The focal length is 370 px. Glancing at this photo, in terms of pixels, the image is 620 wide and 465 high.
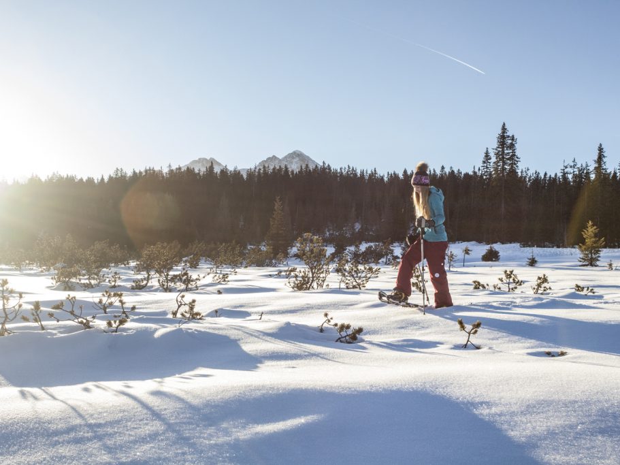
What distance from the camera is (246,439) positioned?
1.19 m

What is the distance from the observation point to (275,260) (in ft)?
70.4

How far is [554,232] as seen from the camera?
45.1 meters

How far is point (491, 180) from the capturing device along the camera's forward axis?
4800cm

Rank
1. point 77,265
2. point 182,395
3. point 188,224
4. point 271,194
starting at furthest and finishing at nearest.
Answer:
1. point 271,194
2. point 188,224
3. point 77,265
4. point 182,395

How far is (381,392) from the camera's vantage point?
1566 millimetres

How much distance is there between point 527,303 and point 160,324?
4180 millimetres

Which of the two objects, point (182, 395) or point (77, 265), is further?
point (77, 265)

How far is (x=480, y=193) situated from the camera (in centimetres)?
5650

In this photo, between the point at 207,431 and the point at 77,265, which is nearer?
the point at 207,431

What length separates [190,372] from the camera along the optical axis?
204 centimetres

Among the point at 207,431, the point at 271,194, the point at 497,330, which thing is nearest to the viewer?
the point at 207,431

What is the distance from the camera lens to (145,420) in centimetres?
129

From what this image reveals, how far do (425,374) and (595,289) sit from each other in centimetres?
614

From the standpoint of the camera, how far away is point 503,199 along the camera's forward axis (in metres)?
41.9

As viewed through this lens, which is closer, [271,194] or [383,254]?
[383,254]

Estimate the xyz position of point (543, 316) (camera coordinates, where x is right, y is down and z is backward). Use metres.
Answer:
(2.25, 0.81, -3.54)

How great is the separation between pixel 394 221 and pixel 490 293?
4602 centimetres

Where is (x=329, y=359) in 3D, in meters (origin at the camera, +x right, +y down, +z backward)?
(0.13, 0.80, -2.36)

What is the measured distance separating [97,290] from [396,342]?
6.80 meters

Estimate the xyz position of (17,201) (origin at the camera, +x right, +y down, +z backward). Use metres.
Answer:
(-52.29, -5.58, -67.41)

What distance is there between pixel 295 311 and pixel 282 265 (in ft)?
55.0

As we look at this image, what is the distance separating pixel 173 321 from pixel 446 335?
2.48 metres
